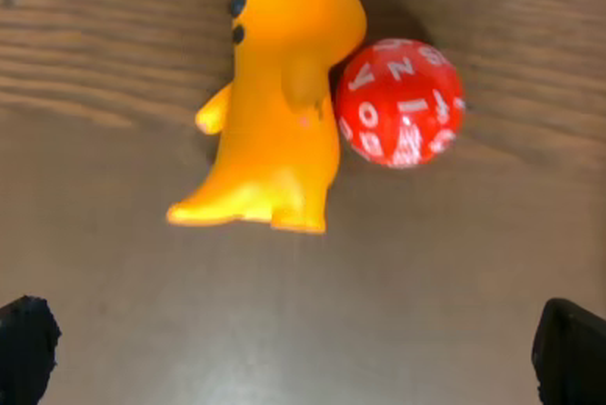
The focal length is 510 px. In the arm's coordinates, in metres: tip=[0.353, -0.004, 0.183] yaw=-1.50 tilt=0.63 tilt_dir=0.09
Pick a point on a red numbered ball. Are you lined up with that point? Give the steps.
Red numbered ball: pixel (400, 100)
Spot straight below the gripper: (287, 266)
Gap right in the picture ≈ 0.051 m
Gap up in the picture ≈ 0.078 m
Picture right, in the arm's axes = (cos(yaw), sin(yaw)) = (cos(-1.50), sin(-1.50)) = (0.071, -0.997)
Picture up, in the arm's axes = (-sin(yaw), cos(yaw)) = (0.997, 0.071)
Move = gap right · picture right + gap up · picture up = 0.051 · (0.071, -0.997) + 0.078 · (0.997, 0.071) = (0.081, -0.045) m
New position = tip + move = (0.353, -0.004) + (0.081, -0.045) = (0.434, -0.049) m
Distance to move = √(0.081² + (-0.045)²) = 0.093 m
Lined up (within 0.02 m)? 0.093 ≥ 0.02, so no
